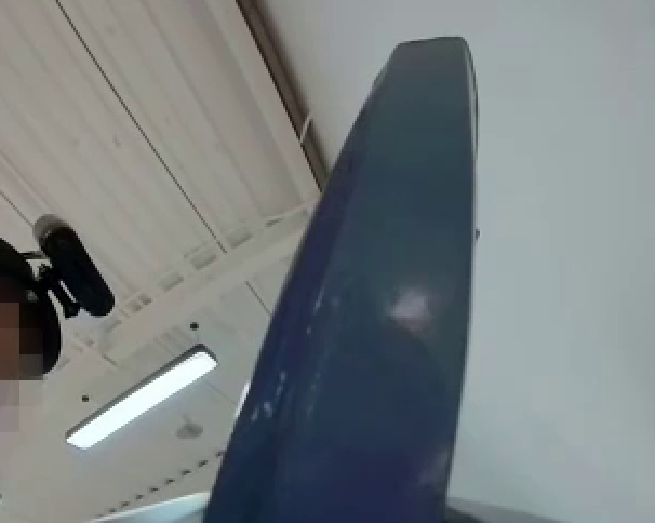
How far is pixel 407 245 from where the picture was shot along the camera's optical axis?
8.9cm

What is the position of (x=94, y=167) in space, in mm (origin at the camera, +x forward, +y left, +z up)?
(1101, 870, 390)

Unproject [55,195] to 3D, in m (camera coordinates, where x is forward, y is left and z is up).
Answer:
(1.068, 1.037, 0.302)

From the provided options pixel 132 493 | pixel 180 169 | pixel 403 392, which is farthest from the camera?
pixel 132 493

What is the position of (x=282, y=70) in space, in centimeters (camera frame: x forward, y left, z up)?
(119.4, 16.7, 72.8)

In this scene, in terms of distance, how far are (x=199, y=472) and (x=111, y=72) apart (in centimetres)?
275.3

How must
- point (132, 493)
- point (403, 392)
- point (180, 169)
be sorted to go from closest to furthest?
point (403, 392)
point (180, 169)
point (132, 493)

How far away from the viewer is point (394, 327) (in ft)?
0.253

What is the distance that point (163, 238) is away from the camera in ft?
4.456

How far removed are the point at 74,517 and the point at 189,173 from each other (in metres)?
2.990

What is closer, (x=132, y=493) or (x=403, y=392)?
(x=403, y=392)

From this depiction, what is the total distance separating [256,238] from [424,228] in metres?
1.494

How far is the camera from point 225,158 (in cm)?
131.3

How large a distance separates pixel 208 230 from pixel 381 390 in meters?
1.476

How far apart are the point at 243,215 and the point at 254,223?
0.227ft

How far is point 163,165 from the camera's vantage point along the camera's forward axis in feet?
3.989

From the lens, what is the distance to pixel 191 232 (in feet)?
4.597

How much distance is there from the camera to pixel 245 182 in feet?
4.603

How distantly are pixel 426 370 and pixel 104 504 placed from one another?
3623mm

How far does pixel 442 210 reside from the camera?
0.315 feet

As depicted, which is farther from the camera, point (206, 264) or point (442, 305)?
point (206, 264)

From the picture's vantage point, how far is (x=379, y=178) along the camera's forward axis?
0.102 metres
